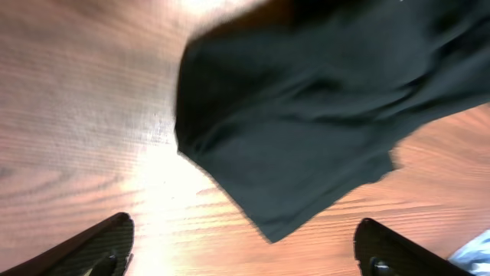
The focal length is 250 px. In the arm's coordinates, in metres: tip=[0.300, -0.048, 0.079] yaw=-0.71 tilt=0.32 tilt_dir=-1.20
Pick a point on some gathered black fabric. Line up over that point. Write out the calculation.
Gathered black fabric: at (305, 94)
Spot straight below the gripper: (206, 114)
Offset right in the image ≈ 0.072 m
Offset up in the image ≈ 0.007 m
Image right, in the arm's axes = (cos(yaw), sin(yaw)) = (cos(-0.71), sin(-0.71)) = (0.758, -0.652)
Image up, in the arm's axes = (-sin(yaw), cos(yaw)) = (0.652, 0.758)
Move = offset right · image right + offset up · image up = 0.072 · (0.758, -0.652) + 0.007 · (0.652, 0.758) = (0.059, -0.042) m
New position = tip + move = (0.300, -0.048) + (0.059, -0.042) = (0.359, -0.090) m
Length of the move = √(0.059² + (-0.042)²) = 0.072 m
Already lined up (within 0.02 m)? 0.072 ≥ 0.02, so no
